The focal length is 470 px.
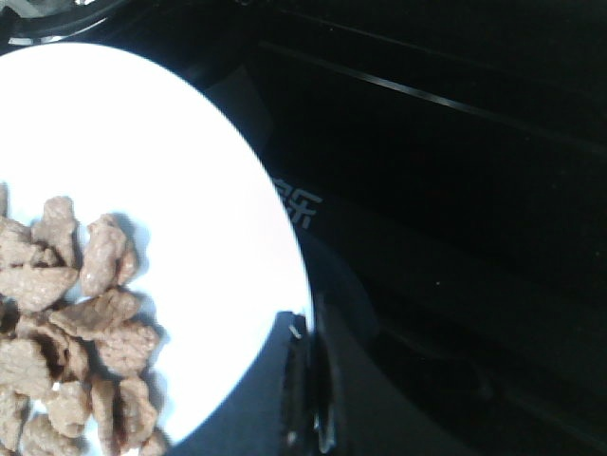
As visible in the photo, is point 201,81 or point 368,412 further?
point 201,81

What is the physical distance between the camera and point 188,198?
0.137m

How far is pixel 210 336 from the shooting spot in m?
0.138

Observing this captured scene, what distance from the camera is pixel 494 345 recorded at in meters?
0.165

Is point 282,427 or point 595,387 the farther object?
point 595,387

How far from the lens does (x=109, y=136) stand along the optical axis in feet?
0.468

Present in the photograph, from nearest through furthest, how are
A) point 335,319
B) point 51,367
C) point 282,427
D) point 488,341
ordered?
point 282,427
point 335,319
point 51,367
point 488,341

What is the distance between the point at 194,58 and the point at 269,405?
21.1 cm

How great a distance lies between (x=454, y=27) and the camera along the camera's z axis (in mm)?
209

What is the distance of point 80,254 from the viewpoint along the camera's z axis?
6.00 inches

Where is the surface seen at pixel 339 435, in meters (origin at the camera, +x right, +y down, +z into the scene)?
(0.005, 0.030, 0.065)

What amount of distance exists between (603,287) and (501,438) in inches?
2.44

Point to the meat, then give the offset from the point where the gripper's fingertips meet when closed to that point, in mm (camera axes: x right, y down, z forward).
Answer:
(71, 314), offset (-72, -2, 26)

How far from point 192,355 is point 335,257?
7.2 centimetres

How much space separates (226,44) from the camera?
0.242m

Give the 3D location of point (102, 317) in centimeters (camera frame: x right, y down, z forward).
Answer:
(-6.0, 3.1, 14.3)

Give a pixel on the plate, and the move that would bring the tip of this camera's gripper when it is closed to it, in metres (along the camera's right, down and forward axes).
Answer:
[191, 161], offset (-0.034, -0.048, 0.017)

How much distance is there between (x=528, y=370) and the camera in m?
0.160
